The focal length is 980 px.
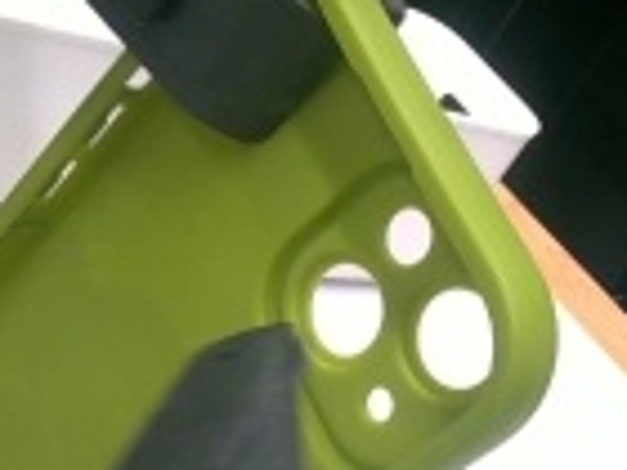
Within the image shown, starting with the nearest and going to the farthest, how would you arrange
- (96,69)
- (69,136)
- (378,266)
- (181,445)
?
(181,445) < (378,266) < (69,136) < (96,69)

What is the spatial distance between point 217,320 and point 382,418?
0.032 m

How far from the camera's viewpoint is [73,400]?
16.4 centimetres

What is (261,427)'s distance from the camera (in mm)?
79

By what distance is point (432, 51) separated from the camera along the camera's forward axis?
0.458 m

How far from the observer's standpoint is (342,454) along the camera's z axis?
0.128 m

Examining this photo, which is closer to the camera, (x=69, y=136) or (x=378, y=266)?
(x=378, y=266)

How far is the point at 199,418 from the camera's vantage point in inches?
3.14

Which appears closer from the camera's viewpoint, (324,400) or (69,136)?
(324,400)

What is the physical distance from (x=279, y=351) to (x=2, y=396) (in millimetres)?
99

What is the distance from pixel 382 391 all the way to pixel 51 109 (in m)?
0.205

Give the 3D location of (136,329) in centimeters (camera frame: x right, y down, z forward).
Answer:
(-2.7, 1.5, 15.5)

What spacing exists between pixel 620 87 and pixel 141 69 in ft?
4.871

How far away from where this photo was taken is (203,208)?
0.146 m

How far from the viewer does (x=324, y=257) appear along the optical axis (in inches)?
5.26

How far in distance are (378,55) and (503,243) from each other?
0.028 metres

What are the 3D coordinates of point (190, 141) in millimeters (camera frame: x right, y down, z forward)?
(-17, -13, 148)

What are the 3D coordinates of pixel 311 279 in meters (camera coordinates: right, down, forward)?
(0.000, 0.006, 0.136)

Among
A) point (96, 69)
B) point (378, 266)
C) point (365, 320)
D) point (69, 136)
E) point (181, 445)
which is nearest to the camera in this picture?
point (181, 445)

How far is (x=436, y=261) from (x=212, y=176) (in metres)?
0.040

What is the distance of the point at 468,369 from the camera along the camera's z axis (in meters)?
0.422

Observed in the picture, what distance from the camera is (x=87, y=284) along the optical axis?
162 mm

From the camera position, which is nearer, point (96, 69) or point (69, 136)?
point (69, 136)
